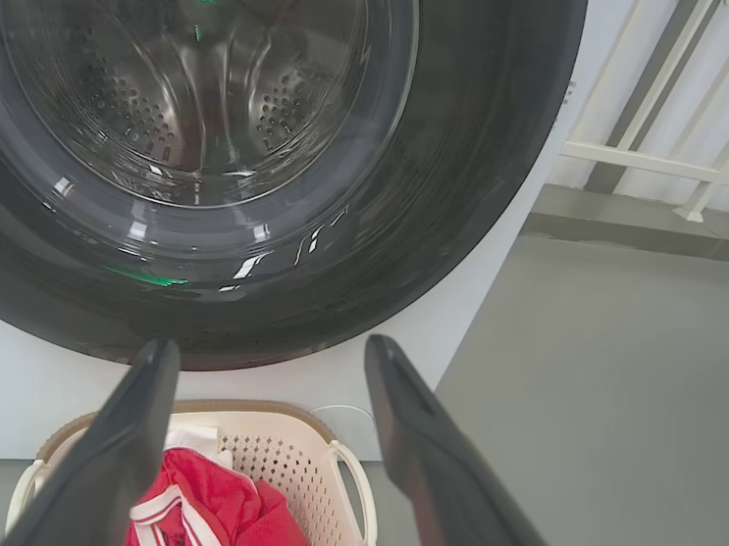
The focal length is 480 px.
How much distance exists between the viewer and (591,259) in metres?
1.44

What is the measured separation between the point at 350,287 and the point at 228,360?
0.13m

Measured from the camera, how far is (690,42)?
4.586 feet

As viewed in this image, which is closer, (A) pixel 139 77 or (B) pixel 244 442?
(A) pixel 139 77

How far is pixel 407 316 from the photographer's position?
0.50 metres

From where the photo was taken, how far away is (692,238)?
153.7cm

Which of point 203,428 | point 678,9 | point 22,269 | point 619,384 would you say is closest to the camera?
point 22,269

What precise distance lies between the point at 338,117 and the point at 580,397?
74.3cm

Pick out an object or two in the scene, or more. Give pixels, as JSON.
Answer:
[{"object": "perforated steel drum", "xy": [191, 89]}]

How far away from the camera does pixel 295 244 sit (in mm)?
404

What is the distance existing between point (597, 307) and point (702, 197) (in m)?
0.69

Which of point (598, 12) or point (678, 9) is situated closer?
point (598, 12)

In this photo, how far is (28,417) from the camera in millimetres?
452

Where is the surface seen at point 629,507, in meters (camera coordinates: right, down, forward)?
(0.367, 0.330, 0.737)

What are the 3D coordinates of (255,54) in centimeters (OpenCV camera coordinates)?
(-8.6, -17.5, 36.9)

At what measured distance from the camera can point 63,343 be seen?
0.37 m

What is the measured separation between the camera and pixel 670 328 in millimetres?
1217

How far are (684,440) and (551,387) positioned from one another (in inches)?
8.60
